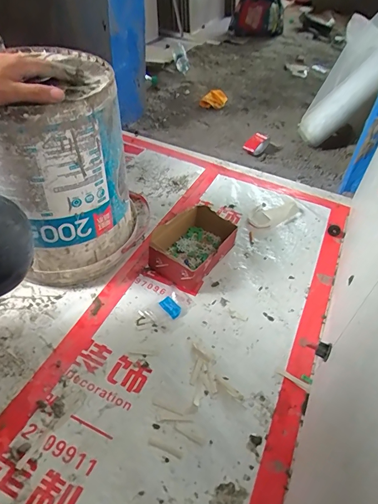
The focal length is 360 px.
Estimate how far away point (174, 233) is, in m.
0.752
